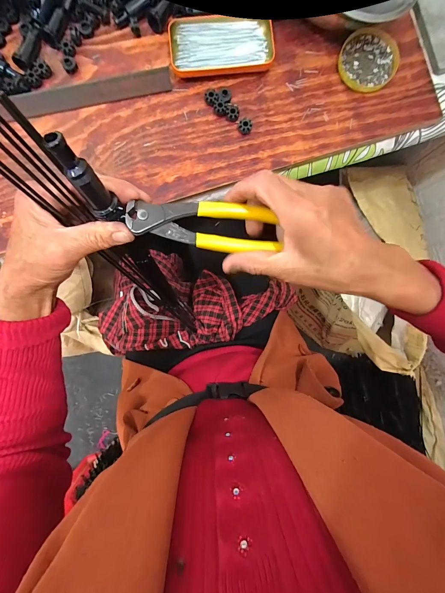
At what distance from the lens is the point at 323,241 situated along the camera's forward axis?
20.0 cm

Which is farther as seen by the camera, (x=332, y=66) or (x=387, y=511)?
(x=332, y=66)

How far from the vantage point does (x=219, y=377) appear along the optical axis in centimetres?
37.8

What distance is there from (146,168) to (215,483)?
0.387 metres

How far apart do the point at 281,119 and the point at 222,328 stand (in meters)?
0.347

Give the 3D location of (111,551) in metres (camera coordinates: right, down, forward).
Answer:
(-0.060, 0.139, 0.144)

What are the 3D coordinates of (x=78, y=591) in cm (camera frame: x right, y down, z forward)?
(-7.1, 14.5, 13.0)

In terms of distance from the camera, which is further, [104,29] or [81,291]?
[81,291]

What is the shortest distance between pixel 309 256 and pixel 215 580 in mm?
206

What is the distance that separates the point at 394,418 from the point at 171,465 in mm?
946

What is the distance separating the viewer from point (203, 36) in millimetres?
380

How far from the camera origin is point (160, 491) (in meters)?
0.171

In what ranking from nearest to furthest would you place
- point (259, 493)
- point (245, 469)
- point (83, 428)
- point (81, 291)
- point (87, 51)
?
point (259, 493), point (245, 469), point (87, 51), point (81, 291), point (83, 428)

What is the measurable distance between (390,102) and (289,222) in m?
0.364

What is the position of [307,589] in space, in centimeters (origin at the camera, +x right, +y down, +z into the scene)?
(4.1, 14.0, 12.7)

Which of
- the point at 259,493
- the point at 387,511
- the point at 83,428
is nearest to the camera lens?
the point at 387,511

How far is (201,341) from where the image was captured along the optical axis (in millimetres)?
520

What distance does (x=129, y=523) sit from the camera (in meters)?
0.156

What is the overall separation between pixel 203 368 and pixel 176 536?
24.4cm

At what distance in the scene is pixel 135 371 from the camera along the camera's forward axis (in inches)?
19.67

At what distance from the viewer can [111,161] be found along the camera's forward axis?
38.1 cm

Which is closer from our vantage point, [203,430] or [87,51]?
[203,430]

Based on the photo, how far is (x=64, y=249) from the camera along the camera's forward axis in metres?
0.215
